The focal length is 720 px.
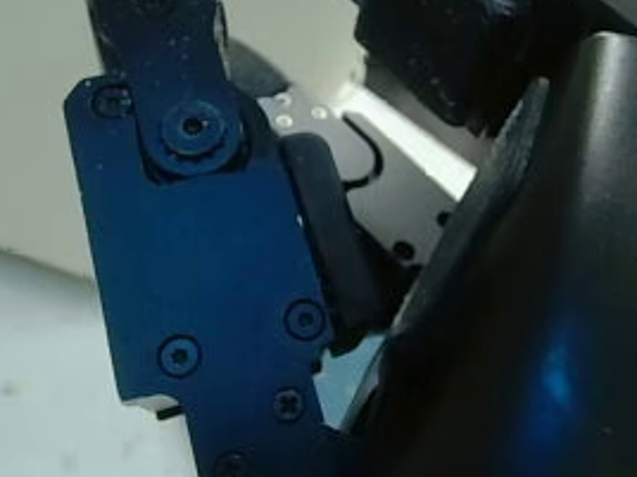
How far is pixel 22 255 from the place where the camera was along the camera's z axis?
0.252m

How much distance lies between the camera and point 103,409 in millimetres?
221

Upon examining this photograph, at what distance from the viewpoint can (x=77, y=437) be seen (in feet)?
0.687

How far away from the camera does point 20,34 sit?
0.210m

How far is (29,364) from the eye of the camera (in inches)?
8.66

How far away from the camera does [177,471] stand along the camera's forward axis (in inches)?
8.61

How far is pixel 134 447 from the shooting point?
0.217 metres

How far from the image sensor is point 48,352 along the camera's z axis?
0.226 m

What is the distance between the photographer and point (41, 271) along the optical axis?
0.252 meters
